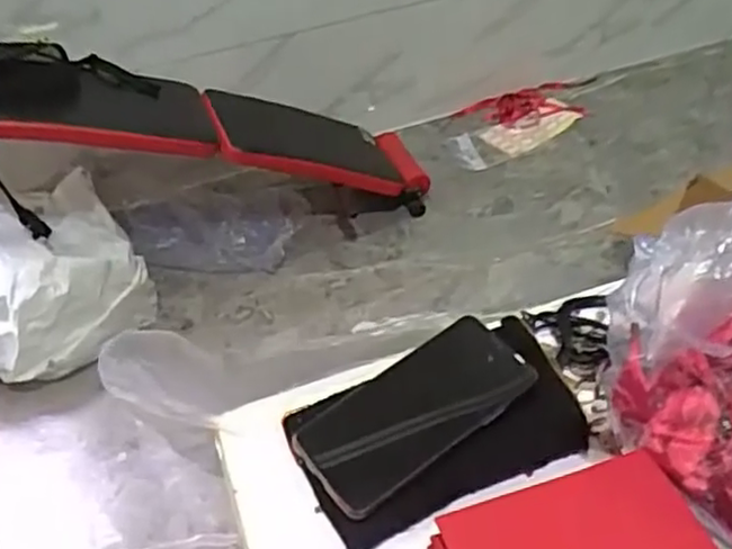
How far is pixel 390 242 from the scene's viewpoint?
177.5cm

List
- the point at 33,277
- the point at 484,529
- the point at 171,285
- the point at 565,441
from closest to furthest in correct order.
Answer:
the point at 484,529 < the point at 565,441 < the point at 33,277 < the point at 171,285

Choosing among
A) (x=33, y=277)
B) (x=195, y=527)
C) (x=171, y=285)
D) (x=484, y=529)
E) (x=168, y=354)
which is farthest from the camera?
(x=171, y=285)

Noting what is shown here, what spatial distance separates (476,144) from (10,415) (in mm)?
1344

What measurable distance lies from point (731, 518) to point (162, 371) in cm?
46.9

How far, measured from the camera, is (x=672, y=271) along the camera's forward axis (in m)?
0.400

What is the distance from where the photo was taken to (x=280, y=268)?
1.776 m

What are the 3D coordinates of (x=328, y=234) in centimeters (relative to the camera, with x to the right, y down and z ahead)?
(-9.4, -10.0, 185.7)

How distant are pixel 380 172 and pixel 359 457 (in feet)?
4.318

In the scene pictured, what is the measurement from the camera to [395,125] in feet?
7.004

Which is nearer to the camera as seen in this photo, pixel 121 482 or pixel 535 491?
pixel 535 491

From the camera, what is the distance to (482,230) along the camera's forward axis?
6.147 ft

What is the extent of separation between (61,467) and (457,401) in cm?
124.8

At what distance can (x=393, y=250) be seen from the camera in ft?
5.761

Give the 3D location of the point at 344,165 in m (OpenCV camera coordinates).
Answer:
(-0.052, -0.256, 1.755)

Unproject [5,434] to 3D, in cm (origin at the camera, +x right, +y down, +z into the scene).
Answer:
(-75.7, 33.7, 156.1)

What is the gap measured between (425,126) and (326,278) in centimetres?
62.6

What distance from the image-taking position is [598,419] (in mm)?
520

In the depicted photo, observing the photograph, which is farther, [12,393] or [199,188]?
[199,188]

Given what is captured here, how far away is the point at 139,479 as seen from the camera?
1.467m

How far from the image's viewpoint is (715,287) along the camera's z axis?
0.398 m

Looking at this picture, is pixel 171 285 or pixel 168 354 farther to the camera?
pixel 171 285

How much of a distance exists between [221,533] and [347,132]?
0.985m
